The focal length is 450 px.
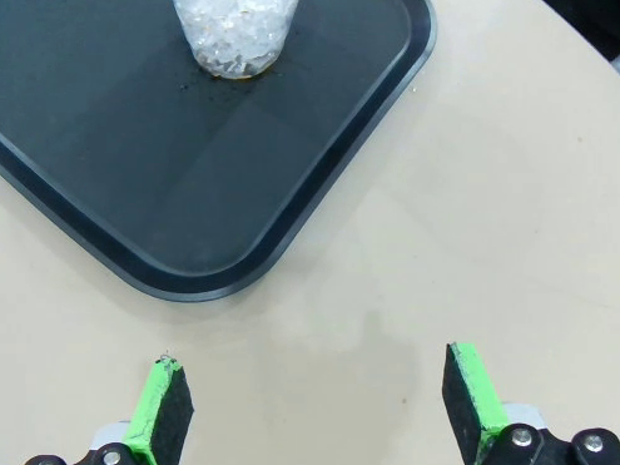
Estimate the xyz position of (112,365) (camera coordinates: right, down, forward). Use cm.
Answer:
(-11.4, 7.4, 23.7)

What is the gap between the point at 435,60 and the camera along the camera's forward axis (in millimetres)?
288

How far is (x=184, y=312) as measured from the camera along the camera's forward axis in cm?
24.6

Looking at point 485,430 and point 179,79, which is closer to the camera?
point 485,430

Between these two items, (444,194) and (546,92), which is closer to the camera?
(444,194)

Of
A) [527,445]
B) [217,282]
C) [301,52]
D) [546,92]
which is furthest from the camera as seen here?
[546,92]

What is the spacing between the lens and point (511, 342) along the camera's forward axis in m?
0.269

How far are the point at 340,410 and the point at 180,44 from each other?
0.800 ft

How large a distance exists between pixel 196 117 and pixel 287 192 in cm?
7.1

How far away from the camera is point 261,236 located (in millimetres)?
256

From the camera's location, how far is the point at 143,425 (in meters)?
0.098

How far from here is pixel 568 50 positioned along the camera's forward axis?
309 mm

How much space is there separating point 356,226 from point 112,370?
0.166 metres

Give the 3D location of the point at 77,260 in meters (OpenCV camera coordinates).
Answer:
(-0.136, 0.014, 0.242)

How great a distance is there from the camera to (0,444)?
218mm

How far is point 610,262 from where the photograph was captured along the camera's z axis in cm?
28.8

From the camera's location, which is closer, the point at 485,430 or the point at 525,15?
the point at 485,430

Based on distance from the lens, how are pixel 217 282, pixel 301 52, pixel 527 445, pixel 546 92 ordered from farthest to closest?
pixel 546 92 > pixel 301 52 > pixel 217 282 > pixel 527 445

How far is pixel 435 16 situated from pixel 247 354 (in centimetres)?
25.5

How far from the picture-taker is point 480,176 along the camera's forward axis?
28.1 cm

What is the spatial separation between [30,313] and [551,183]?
35.1 centimetres

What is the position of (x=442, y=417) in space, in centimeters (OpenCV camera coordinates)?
(8.2, 11.4, 25.7)

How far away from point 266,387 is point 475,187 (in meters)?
0.180
